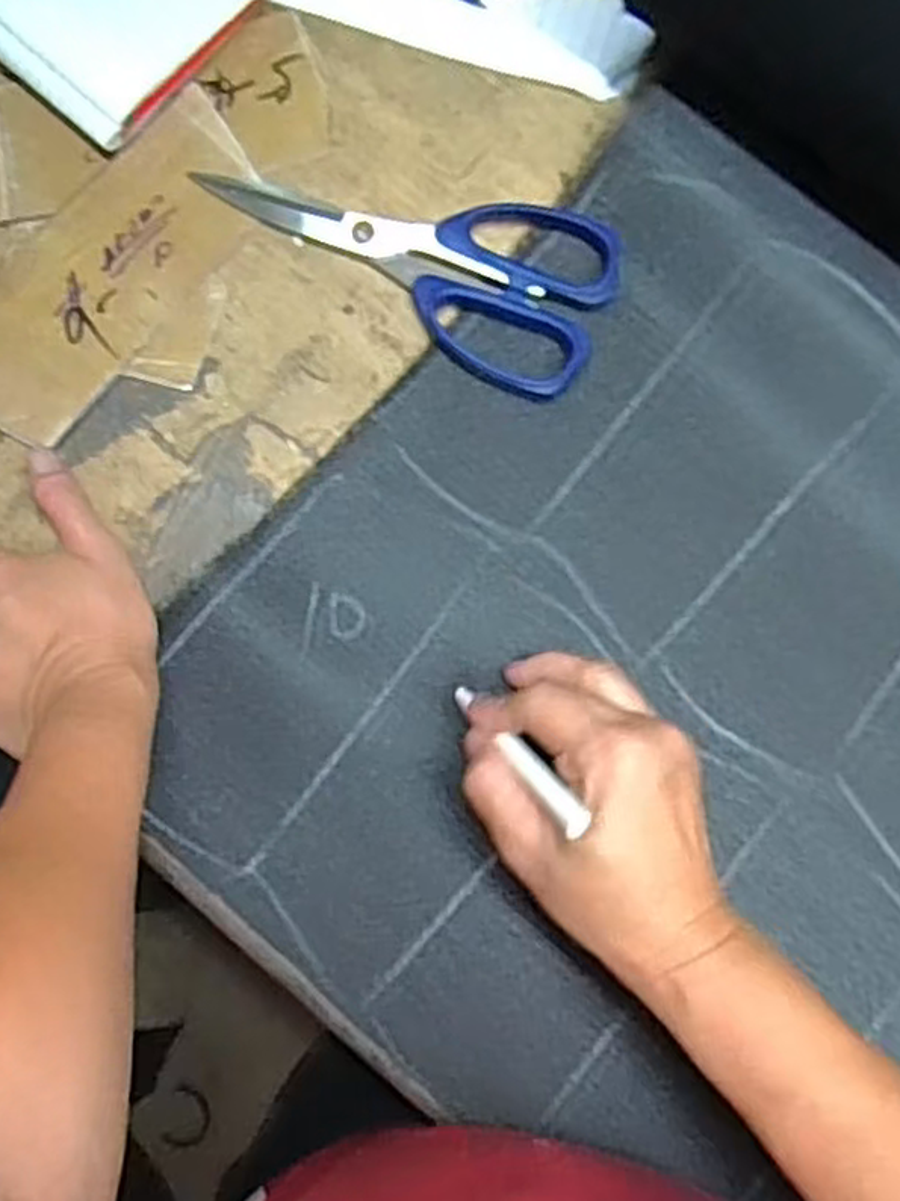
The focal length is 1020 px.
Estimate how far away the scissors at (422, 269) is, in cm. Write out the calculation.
Edges: (190, 177), (586, 336)
Physical size parallel to the image plane ≈ 18.5 cm
Size in pixels = √((586 - 190)² + (336 - 177)²) = 427 px
Distance from the camera = focal length × physical size / size in pixels = 1020 × 18.5 / 427 = 44.2 cm
